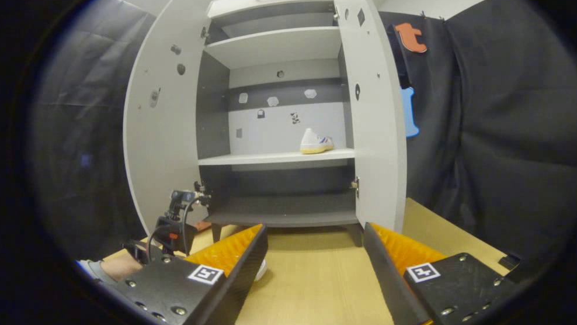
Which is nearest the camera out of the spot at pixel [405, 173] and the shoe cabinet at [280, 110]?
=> spot at pixel [405, 173]
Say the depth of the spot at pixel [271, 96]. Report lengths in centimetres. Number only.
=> 75.1
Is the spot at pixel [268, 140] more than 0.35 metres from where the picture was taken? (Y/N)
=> Y
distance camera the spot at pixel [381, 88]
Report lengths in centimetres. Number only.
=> 23.1
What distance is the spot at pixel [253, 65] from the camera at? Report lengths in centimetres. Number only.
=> 72.2
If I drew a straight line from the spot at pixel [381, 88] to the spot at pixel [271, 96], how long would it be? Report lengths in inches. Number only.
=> 23.4
